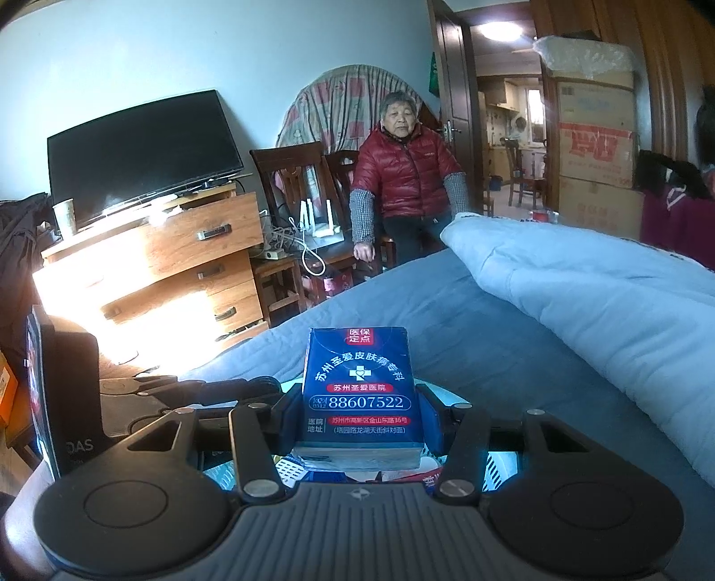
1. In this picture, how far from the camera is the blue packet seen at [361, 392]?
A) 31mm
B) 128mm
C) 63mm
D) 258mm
B
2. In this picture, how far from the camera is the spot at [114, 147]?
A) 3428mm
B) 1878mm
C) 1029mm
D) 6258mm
C
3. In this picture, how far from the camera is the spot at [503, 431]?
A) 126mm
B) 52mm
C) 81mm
C
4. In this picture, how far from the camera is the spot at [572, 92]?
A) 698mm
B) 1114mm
B
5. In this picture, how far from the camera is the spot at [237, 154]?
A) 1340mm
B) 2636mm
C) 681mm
A
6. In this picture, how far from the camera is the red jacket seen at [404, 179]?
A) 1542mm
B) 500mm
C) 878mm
A
